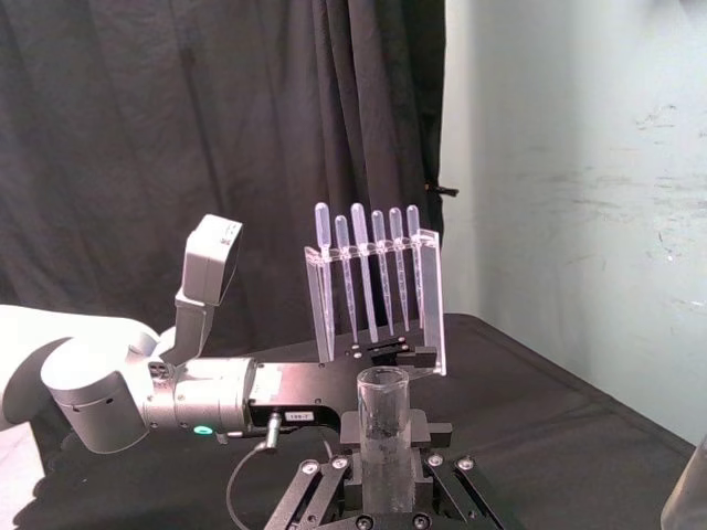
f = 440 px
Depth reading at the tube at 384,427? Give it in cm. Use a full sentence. The distance from the camera to the tube at 384,427 is 14.3 cm.
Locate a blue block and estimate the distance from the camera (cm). I'd need a view that shows the blue block, and this one doesn't.
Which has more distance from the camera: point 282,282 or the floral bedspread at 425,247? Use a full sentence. I don't see any floral bedspread in this image.
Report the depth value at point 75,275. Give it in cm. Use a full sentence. The camera is separated from point 75,275 by 114.7 cm.
